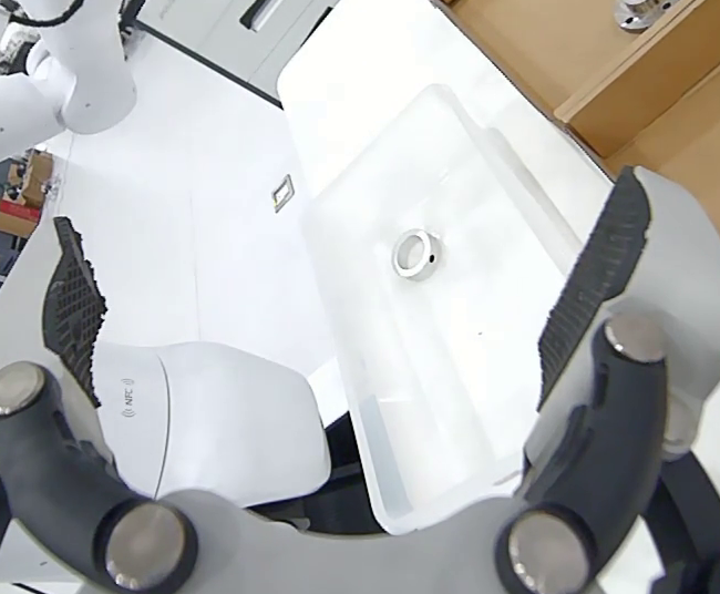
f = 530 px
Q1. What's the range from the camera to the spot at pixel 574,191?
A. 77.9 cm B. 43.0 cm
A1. B

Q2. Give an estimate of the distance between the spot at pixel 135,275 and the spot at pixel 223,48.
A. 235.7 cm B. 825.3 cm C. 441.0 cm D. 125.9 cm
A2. A

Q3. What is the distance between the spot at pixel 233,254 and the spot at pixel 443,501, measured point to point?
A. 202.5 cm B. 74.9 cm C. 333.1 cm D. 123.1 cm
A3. A

